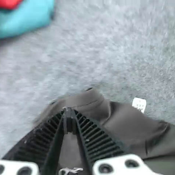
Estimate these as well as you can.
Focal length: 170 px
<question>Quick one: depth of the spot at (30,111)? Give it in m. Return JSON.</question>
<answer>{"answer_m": 0.178}</answer>
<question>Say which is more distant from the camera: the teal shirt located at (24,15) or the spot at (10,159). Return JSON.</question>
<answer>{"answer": "teal shirt located at (24,15)"}</answer>
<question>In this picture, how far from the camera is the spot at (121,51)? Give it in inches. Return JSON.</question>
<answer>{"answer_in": 7.0}</answer>
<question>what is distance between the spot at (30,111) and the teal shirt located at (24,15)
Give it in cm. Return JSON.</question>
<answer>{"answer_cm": 9.7}</answer>
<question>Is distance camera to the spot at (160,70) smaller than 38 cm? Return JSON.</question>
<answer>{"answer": true}</answer>
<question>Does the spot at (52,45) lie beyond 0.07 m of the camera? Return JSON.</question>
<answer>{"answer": true}</answer>
